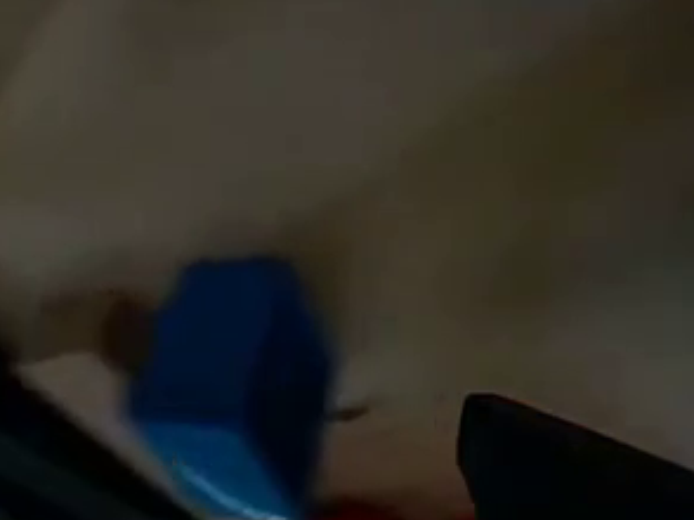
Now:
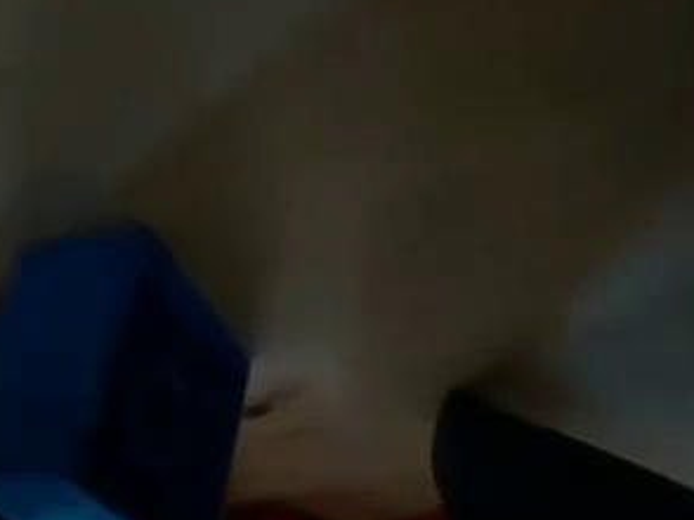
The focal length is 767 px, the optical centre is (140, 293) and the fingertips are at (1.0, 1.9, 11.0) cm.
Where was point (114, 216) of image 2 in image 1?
[262, 258]
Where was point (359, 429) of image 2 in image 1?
[433, 435]
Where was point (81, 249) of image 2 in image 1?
[236, 280]
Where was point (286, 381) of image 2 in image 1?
[376, 393]
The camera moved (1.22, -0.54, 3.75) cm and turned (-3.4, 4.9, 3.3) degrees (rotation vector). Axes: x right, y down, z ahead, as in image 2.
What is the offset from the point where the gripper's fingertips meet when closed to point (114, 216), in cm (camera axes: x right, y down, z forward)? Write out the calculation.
Match in image 1: (262, 258)
Lens distortion: small
Corrected for the turn = (262, 258) rotated by (3.4, -4.9, -3.3) degrees = (192, 208)
Disparity in x = 192 − 114 = 78 px
Pixels from centre = 192 − 140 = 52 px
Depth = (focal length × move right − pixels from centre × move ahead) ÷ disparity = (767 × 1.22 − 52 × 3.75) ÷ 78 = (935.74 − 195) ÷ 78 = 740.74 ÷ 78 = 9.5 cm
Right of the camera = (x − centre x) × depth ÷ focal length = (114 − 140) × 9.5 ÷ 767 = -0.3 cm
Down from the camera = (y − centre y) × depth ÷ focal length = (216 − 293) × 9.5 ÷ 767 = -1.0 cm
Offset = (right, down, depth) − fingertips = (-0.3, -1.0, 9.5) − (1.0, 1.9, 11.0) = (-1.3, -2.9, -1.5) cm
Between the fingers? no
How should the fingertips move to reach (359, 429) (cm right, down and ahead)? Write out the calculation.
Match in image 1: (433, 435)
Lens distortion: small
Corrected for the turn = (433, 435) rotated by (3.4, -4.9, -3.3) degrees = (364, 370)
Disparity in y = 370 − 429 = -59 px
Pixels from centre = 370 − 293 = 77 px
Depth = (focal length × move down − pixels from centre × move ahead) ÷ disparity = (767 × (-0.54) − 77 × 3.75) ÷ (-59) = (-414.18 − 288.75) ÷ (-59) = -702.93 ÷ (-59) = 11.9 cm
Right of the camera = (x − centre x) × depth ÷ focal length = (359 − 140) × 11.9 ÷ 767 = 3.4 cm
Down from the camera = (y − centre y) × depth ÷ focal length = (429 − 293) × 11.9 ÷ 767 = 2.1 cm
Offset = (right, down, depth) − fingertips = (3.4, 2.1, 11.9) − (1.0, 1.9, 11.0) = (2.4, 0.2, 0.9) cm
Between the fingers? maybe
